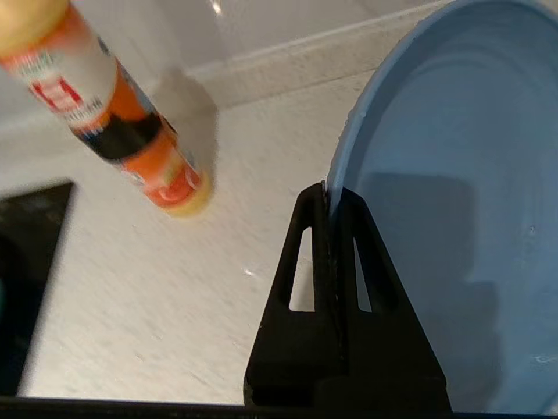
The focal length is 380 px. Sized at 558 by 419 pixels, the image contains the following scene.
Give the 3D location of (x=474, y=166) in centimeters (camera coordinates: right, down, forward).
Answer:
(9.6, -2.1, 18.3)

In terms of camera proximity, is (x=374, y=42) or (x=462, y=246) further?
(x=374, y=42)

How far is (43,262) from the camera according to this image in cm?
39.2

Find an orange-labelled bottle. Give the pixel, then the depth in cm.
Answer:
(96, 104), 25.3 cm

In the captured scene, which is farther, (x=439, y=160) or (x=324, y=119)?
(x=324, y=119)

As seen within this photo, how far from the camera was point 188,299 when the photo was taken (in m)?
0.32

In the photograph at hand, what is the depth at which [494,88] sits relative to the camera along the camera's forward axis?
17.9 centimetres

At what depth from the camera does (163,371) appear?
0.971ft

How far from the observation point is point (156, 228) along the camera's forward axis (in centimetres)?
37.4

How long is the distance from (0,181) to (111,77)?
0.34m

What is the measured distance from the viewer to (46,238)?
41.1cm

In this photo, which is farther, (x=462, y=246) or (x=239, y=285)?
(x=239, y=285)

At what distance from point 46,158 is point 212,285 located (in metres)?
0.32

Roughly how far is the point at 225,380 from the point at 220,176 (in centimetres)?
19.4

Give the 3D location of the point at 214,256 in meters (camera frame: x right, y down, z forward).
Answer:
(-0.057, 0.042, 0.338)

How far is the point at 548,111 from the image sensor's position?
0.641ft

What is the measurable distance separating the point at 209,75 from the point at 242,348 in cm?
30.4

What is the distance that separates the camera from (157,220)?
0.38m
